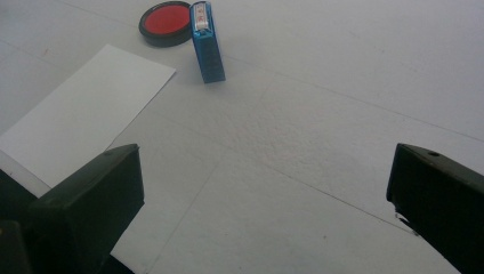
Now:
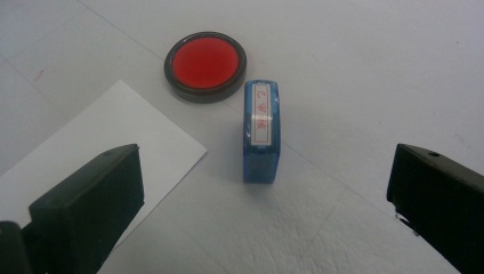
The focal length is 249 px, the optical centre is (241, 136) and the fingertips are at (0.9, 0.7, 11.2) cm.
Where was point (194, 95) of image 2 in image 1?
[162, 38]
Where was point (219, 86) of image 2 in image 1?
[179, 30]
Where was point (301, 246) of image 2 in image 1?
[249, 109]
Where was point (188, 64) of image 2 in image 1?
[156, 21]
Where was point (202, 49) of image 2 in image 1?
[164, 12]
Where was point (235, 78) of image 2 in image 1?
[190, 24]
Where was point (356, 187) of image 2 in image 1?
[284, 72]
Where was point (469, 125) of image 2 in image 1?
[358, 25]
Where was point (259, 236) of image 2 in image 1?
[219, 110]
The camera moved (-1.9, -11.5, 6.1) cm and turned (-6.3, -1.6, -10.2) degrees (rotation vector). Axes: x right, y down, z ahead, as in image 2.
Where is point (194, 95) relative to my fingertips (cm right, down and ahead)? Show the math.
Same point in image 1: (162, 38)
Lens distortion: small
Without the rotation = (162, 38) rotated by (6.3, 1.6, 10.2) degrees = (187, -7)
Disparity in y = -7 − 95 = -102 px
Pixels from centre = -7 − 136 = -143 px
Depth = (focal length × move down − pixels from centre × move ahead) ÷ disparity = (249 × (-11.5) − (-143) × 6.1) ÷ (-102) = (-2863.5 − (-872.3)) ÷ (-102) = -1991.2 ÷ (-102) = 19.5 cm
Right of the camera = (x − centre x) × depth ÷ focal length = (194 − 241) × 19.5 ÷ 249 = -3.7 cm
Down from the camera = (y − centre y) × depth ÷ focal length = (95 − 136) × 19.5 ÷ 249 = -3.2 cm
Offset = (right, down, depth) − fingertips = (-3.7, -3.2, 19.5) − (0.9, 0.7, 11.2) = (-4.6, -3.9, 8.3) cm
Would closing now pinch that exact spot? no
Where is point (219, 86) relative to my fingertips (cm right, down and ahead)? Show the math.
Same point in image 1: (179, 30)
Lens distortion: small
Without the rotation = (179, 30) rotated by (6.3, 1.6, 10.2) degrees = (206, -13)
Disparity in y = -13 − 86 = -99 px
Pixels from centre = -13 − 136 = -149 px
Depth = (focal length × move down − pixels from centre × move ahead) ÷ disparity = (249 × (-11.5) − (-149) × 6.1) ÷ (-99) = (-2863.5 − (-908.9)) ÷ (-99) = -1954.6 ÷ (-99) = 19.7 cm
Right of the camera = (x − centre x) × depth ÷ focal length = (219 − 241) × 19.7 ÷ 249 = -1.7 cm
Down from the camera = (y − centre y) × depth ÷ focal length = (86 − 136) × 19.7 ÷ 249 = -4.0 cm
Offset = (right, down, depth) − fingertips = (-1.7, -4.0, 19.7) − (0.9, 0.7, 11.2) = (-2.6, -4.7, 8.5) cm
Would closing now pinch that exact spot? no
